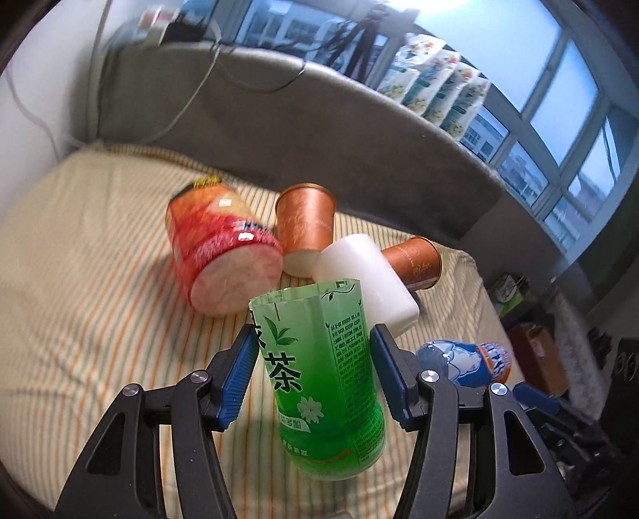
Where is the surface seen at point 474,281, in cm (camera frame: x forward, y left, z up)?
(40.8, -31.2, -3.1)

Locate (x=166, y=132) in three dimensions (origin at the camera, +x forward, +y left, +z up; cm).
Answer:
(30.3, 24.0, 21.5)

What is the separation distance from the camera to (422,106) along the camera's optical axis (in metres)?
0.442

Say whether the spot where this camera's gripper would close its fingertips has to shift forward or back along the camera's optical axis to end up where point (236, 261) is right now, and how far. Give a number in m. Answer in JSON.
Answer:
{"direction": "forward", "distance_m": 0.027}

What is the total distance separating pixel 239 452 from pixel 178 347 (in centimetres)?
9.2

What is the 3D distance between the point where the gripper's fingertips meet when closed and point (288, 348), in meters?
0.031

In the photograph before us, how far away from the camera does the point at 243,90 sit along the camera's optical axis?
0.278m

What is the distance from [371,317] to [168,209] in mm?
194

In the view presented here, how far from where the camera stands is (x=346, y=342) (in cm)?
10.5

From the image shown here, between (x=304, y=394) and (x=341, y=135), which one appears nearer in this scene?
(x=304, y=394)

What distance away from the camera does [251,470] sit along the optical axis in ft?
0.395

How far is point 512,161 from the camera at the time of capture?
3.432 ft

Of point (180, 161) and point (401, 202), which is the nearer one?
point (180, 161)

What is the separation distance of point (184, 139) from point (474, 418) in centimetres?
44.8

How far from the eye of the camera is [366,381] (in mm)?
111

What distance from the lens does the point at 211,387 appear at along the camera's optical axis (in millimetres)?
73

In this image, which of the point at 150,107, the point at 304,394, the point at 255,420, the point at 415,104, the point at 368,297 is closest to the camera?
the point at 304,394

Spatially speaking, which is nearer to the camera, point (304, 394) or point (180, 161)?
point (304, 394)

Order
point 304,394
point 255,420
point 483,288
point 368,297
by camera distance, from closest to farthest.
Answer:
point 304,394, point 255,420, point 368,297, point 483,288

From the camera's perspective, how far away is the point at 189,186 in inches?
7.27

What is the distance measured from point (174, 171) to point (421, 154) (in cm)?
39.7

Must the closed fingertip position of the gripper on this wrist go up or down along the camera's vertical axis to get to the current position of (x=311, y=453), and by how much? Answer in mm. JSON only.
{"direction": "down", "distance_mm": 63}

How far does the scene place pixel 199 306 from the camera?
6.51 inches

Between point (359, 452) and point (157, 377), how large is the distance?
145 mm

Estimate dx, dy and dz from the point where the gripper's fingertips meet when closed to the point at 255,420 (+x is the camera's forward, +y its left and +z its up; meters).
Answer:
(0.018, 0.043, -0.077)

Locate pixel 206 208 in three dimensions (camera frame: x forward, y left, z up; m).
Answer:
(0.167, 0.081, 0.042)

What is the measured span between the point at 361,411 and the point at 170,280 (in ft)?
0.625
